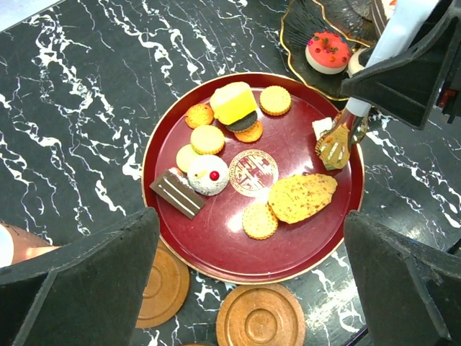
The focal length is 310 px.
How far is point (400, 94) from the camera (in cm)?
25.4
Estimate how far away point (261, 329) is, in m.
0.38
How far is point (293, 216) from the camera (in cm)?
39.7
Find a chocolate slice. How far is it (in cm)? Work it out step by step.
Location: (168, 185)
Edges: (159, 177), (200, 210)
Size in the image = √((200 - 159)² + (210 - 177)²) = 53 px
Real size ≈ 7.0 cm
Distance = focal length · real size / size in the image = 310 · 7.0 / 53 = 40.9 cm
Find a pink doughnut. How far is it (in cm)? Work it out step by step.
Location: (327, 50)
Edges: (306, 46), (349, 60)
Size in the image = √((349 - 306)² + (60 - 46)²) = 45 px
Real size ≈ 6.7 cm
Distance = focal length · real size / size in the image = 310 · 6.7 / 45 = 46.2 cm
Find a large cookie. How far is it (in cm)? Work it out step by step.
Location: (302, 192)
Edges: (297, 174), (309, 216)
Size in the image = √((309 - 297)² + (216 - 174)²) = 44 px
Real size ≈ 5.9 cm
Distance = focal length · real size / size in the image = 310 · 5.9 / 44 = 41.6 cm
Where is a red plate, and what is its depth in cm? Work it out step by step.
Location: (206, 239)
Edges: (201, 85), (303, 272)
Size in the image = √((303 - 201)² + (272 - 85)²) = 213 px
Real size ≈ 29.9 cm
Distance = focal length · real size / size in the image = 310 · 29.9 / 213 = 43.5 cm
